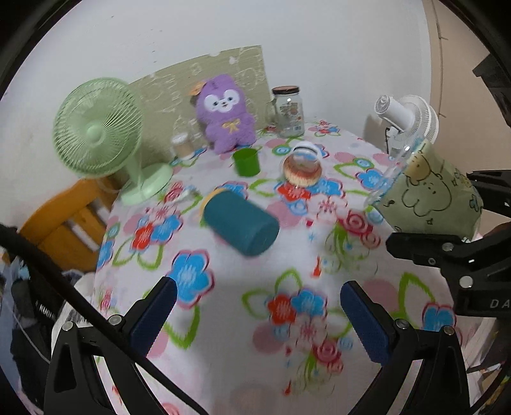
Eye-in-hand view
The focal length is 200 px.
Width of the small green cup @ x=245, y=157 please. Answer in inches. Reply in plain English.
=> Side to side, the width of the small green cup @ x=245, y=157 is about 1.9 inches.
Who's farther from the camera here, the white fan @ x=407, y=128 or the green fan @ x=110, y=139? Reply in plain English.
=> When the white fan @ x=407, y=128 and the green fan @ x=110, y=139 are compared by camera distance, the farther is the white fan.
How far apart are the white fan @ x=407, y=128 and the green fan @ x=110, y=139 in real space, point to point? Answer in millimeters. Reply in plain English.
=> The Euclidean distance from the white fan @ x=407, y=128 to the green fan @ x=110, y=139 measures 933 millimeters.
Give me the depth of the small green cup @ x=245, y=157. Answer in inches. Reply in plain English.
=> In this image, the depth of the small green cup @ x=245, y=157 is roughly 15.5 inches.
